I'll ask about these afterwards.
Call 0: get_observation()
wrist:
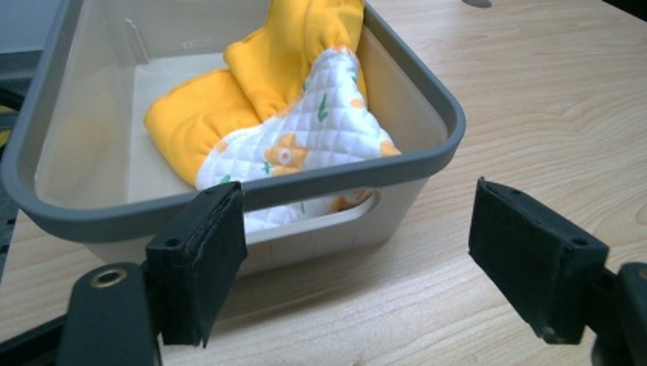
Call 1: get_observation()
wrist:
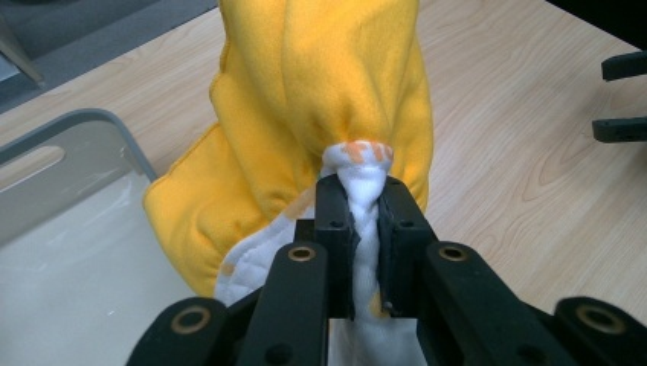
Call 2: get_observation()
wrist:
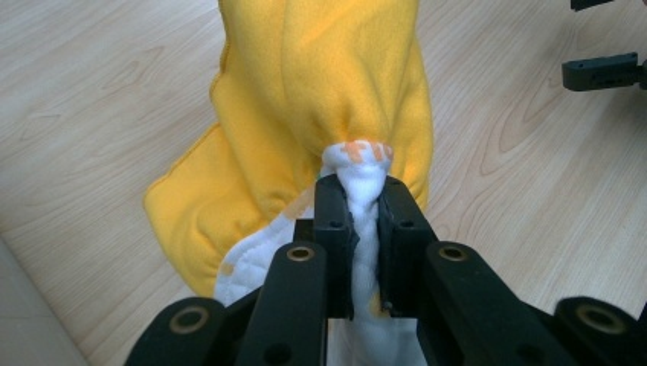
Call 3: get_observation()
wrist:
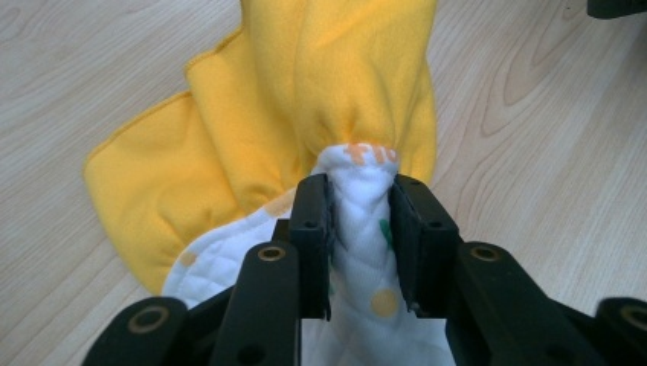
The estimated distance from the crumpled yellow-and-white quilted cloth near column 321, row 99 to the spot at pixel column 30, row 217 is 16.8 cm.
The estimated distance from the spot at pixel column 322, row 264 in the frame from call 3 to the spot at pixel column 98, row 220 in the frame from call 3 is 14.7 cm.
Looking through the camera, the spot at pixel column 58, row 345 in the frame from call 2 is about 18.7 cm away.
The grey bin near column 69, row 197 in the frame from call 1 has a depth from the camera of 31.7 cm.
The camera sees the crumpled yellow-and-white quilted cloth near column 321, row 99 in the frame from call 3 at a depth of 10.2 cm.
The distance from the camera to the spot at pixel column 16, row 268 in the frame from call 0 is 19.0 cm.
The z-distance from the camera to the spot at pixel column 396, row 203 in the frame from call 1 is 8.8 cm.
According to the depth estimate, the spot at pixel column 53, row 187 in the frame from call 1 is 30.2 cm from the camera.
